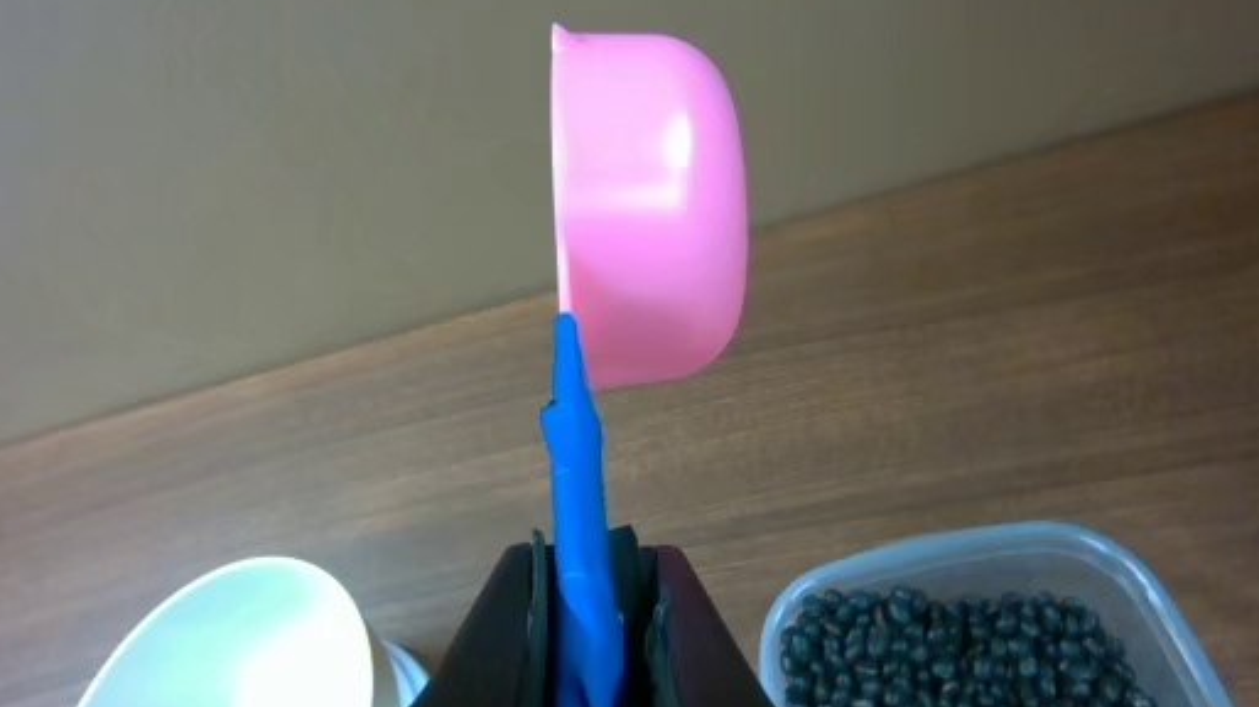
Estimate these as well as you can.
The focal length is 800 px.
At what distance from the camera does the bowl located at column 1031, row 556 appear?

Around 33.7 cm.

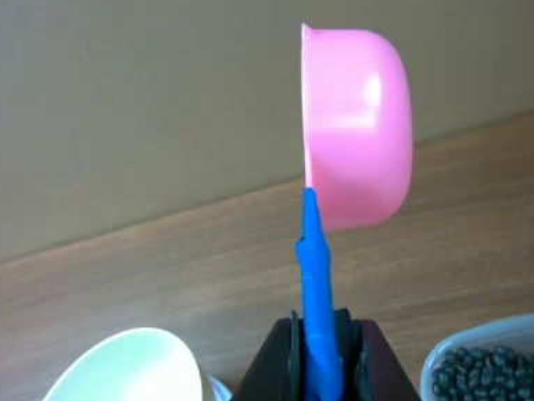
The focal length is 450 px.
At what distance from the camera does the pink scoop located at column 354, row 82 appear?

Around 12.9 cm.

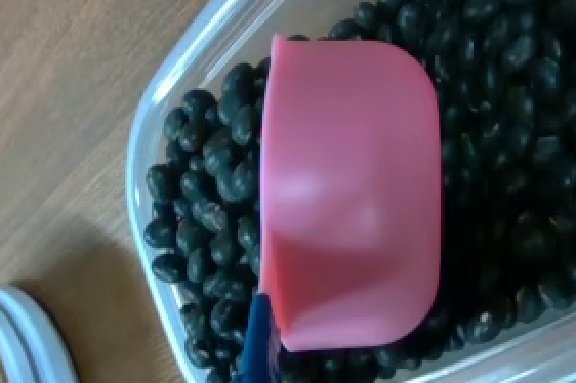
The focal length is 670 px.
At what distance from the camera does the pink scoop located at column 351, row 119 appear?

Around 13.0 cm.

